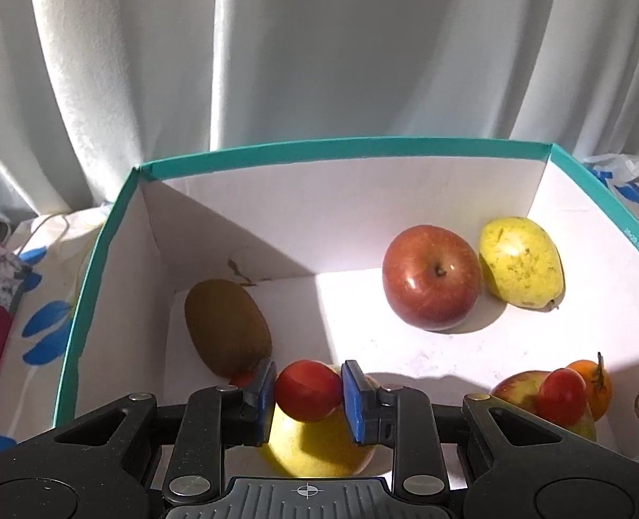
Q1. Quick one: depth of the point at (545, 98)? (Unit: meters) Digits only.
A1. 0.383

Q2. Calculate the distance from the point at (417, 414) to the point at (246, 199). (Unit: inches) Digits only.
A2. 7.2

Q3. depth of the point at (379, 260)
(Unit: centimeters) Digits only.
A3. 29.3

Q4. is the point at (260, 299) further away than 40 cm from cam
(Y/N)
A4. N

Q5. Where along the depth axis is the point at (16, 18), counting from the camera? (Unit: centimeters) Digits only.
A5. 22.0

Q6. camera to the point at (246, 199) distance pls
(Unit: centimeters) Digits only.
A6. 23.8

